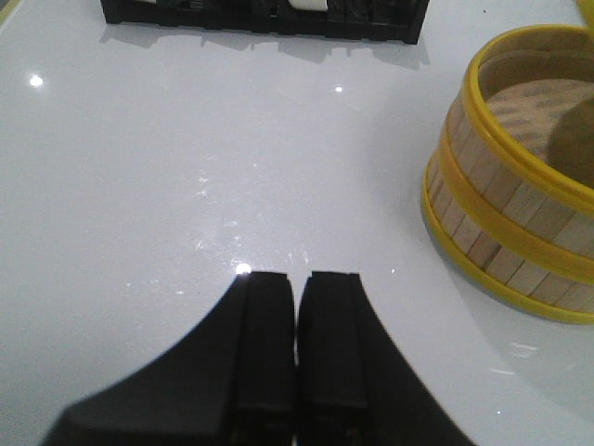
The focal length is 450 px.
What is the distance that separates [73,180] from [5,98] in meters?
0.155

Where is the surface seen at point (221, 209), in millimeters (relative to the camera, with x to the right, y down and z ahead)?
(-69, 6, 409)

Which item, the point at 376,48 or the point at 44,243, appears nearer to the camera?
the point at 44,243

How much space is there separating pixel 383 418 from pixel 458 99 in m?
0.338

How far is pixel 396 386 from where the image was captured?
7.4 centimetres

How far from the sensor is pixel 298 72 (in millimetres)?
550

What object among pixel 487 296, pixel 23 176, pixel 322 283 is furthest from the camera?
pixel 23 176

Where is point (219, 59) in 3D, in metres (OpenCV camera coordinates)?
(-0.095, -0.173, 0.555)

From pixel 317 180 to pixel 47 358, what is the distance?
0.858 ft

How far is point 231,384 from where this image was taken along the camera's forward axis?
0.231 feet

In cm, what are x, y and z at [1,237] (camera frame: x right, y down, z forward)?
(-24.2, 2.9, 37.5)

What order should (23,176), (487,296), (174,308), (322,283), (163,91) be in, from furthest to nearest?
(163,91), (23,176), (487,296), (174,308), (322,283)

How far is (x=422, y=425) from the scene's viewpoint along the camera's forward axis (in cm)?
6.7

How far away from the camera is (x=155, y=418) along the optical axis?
2.44 inches

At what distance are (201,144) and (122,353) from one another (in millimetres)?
216

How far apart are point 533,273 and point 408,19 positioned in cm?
38.1

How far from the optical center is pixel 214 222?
0.399 m

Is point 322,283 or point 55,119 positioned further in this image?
point 55,119

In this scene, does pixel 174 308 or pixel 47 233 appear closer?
pixel 174 308

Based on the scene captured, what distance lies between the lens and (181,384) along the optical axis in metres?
0.069

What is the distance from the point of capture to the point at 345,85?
1.773 feet

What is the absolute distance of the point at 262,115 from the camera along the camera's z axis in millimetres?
495

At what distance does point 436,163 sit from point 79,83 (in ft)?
1.289
